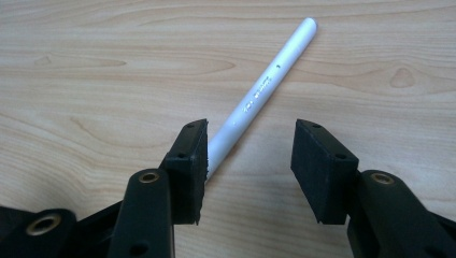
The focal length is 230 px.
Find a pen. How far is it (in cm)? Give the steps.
Location: (261, 89)
Edges: (248, 90), (265, 103)
Apparent span = √((265 − 248)² + (103 − 90)²) = 21 px
Real span ≈ 1.2 cm
Distance = focal length × real span ÷ apparent span = 230 × 1.2 ÷ 21 = 13.1 cm
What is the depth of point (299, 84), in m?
0.151
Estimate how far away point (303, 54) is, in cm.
16.1
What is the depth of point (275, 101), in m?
0.149
